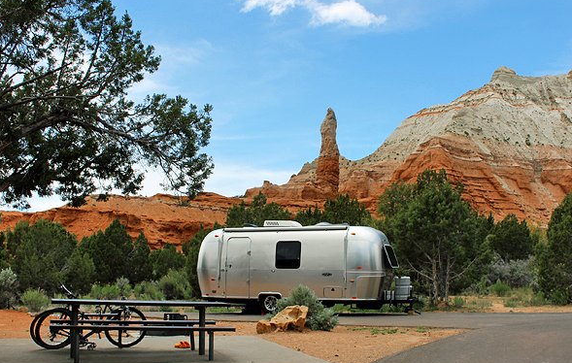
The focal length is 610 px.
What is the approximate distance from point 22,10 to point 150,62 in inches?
106

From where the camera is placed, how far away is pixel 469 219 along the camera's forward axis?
22.6 m

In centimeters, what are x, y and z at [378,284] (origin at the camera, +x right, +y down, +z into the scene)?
(258, 290, 1718)

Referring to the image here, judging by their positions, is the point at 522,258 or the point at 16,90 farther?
the point at 522,258

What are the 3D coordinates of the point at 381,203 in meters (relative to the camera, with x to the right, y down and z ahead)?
(8.17, 1.88, 52.65)

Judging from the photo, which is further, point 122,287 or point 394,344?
point 122,287

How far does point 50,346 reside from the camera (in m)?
9.39

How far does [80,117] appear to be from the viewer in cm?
896

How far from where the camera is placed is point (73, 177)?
9.97m

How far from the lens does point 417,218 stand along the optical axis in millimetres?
21316

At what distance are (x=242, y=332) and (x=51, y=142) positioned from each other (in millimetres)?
5812

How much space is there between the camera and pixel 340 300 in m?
17.3

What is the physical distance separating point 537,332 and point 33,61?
9.75 meters

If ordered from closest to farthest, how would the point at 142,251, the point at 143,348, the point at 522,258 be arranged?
the point at 143,348, the point at 142,251, the point at 522,258

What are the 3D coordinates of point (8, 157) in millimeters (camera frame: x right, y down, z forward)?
(-4251, -364, 9268)

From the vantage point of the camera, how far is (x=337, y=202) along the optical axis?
3291 cm

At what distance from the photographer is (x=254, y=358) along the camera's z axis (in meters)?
8.79

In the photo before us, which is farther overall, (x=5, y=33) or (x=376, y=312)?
(x=376, y=312)

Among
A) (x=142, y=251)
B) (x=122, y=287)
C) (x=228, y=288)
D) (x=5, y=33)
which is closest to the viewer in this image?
(x=5, y=33)

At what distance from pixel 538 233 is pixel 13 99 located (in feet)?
156

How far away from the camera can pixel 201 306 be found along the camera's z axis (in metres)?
8.68

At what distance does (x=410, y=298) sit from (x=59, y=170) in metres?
11.8

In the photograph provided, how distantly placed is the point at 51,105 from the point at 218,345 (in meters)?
4.74
